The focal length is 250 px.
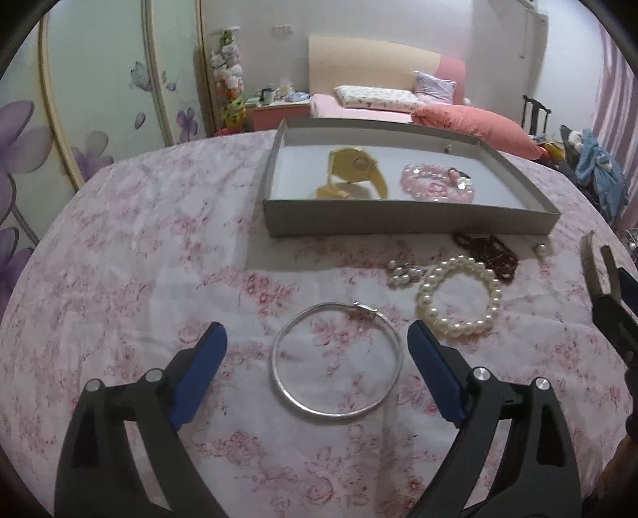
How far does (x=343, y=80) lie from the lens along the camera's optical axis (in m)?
1.651

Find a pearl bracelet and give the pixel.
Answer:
(459, 299)

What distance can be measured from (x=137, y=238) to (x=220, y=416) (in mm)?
186

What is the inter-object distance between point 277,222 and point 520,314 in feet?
0.666

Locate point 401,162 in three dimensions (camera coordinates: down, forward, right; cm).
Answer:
(-12.5, 28.2, 10.6)

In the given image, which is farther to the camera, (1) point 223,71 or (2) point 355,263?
(1) point 223,71

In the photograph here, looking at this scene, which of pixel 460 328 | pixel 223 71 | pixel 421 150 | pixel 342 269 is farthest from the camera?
pixel 223 71

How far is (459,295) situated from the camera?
0.153 meters

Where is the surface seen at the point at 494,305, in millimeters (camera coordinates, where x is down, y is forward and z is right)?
(32, 141, 126)

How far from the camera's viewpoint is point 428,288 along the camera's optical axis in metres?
0.151

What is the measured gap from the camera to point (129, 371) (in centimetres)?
11.0

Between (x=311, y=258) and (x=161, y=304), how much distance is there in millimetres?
115

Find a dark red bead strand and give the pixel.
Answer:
(489, 255)

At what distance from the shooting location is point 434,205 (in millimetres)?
168

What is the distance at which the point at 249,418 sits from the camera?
103 millimetres

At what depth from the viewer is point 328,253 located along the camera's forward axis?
0.179 meters

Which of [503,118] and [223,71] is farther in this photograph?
[223,71]

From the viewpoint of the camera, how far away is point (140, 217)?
0.214 m

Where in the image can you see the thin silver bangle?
[337, 360]

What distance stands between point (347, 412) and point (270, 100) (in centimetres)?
201.0
